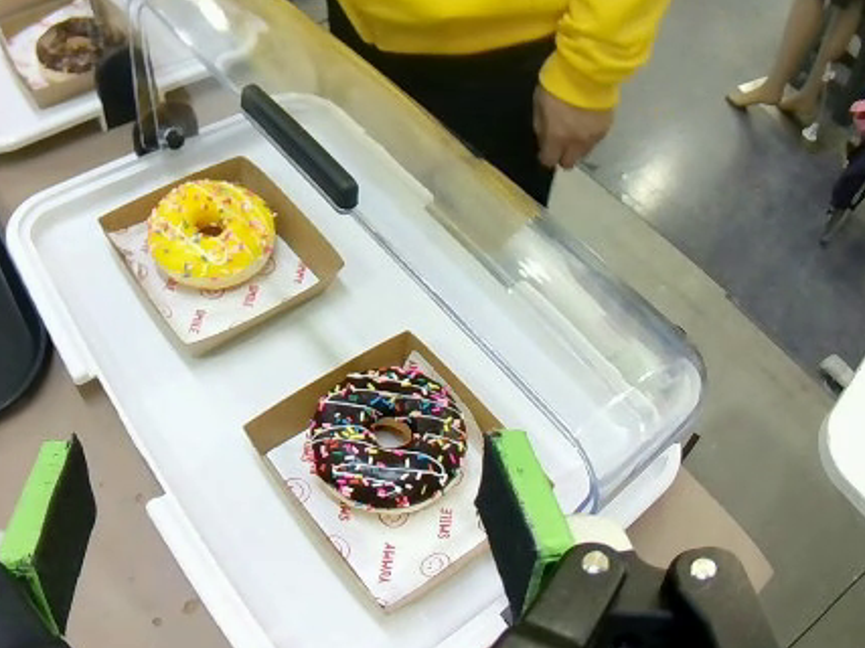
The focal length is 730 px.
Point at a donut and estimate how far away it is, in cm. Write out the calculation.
Location: (404, 401)
Edges: (310, 452), (464, 427)
Apparent span = √((464 − 310)² + (452 − 427)²) = 156 px
True span ≈ 9.3 cm
Depth = focal length × true span ÷ apparent span = 730 × 9.3 ÷ 156 = 43.5 cm
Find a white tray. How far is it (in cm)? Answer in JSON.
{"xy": [300, 620], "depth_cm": 36.8}
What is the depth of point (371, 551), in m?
0.398
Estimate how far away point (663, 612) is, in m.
0.080
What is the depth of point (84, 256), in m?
0.541
